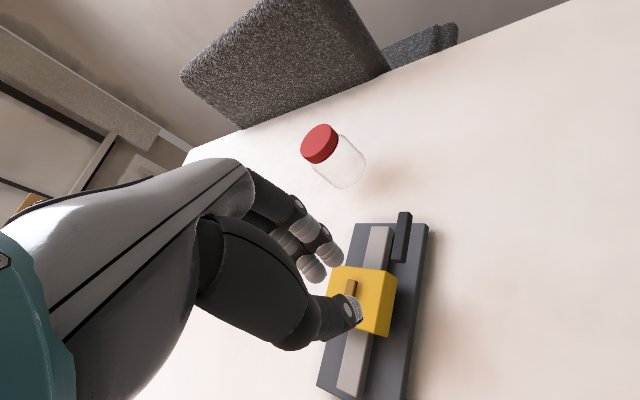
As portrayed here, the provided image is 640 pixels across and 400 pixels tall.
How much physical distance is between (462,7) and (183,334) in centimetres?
129.7

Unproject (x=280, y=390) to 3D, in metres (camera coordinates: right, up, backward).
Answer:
(-0.051, -0.245, -0.369)

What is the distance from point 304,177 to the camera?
1.808 feet

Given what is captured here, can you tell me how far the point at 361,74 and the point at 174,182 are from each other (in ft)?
1.766

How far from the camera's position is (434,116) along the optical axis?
41.8 cm

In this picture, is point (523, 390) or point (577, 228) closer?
point (523, 390)

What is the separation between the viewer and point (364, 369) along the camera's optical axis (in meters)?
0.289

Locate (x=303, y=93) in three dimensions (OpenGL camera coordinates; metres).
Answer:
(-0.037, 0.240, -0.646)

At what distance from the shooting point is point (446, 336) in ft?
0.920

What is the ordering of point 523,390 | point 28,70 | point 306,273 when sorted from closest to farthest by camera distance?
point 306,273 < point 523,390 < point 28,70

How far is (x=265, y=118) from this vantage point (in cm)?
77.5

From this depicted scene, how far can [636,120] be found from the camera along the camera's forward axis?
264 mm

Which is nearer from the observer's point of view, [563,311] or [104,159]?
[563,311]

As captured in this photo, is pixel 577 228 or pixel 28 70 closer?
pixel 577 228

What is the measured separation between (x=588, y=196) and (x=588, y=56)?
0.573ft

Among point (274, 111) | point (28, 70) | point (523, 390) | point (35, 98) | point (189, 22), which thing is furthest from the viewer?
point (35, 98)

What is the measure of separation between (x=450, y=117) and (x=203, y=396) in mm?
560

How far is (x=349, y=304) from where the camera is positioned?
143 mm

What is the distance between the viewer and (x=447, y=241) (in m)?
0.322

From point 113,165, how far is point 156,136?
1.261 ft

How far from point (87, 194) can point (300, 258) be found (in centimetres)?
12.8

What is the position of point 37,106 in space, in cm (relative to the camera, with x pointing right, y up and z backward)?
(-184.7, 61.1, -187.9)

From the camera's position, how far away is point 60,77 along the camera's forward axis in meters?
1.876
